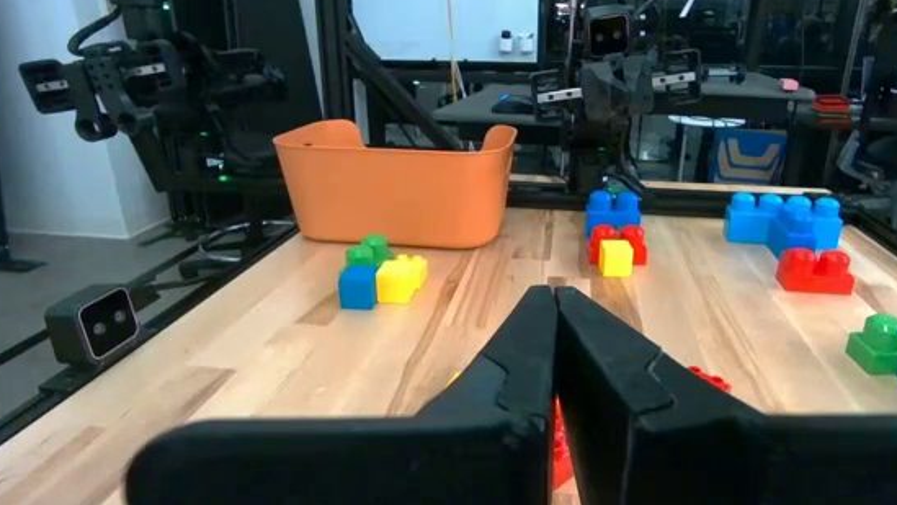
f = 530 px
From the viewpoint of someone looking back toward the camera, is the red block located at (809, 273) on their left or right?

left

Were the green block located at (878, 344) and the yellow block located at (616, 249) swapped, would the camera then see the yellow block located at (616, 249) to the right or left of the green block located at (878, 344)?

right

Would an on-camera flash light the green block located at (878, 344) less strongly than the blue block located at (747, 216)?

no

If the red block located at (809, 273) is towed to the right on screen, is it being pulled toward the yellow block located at (616, 249)?

no

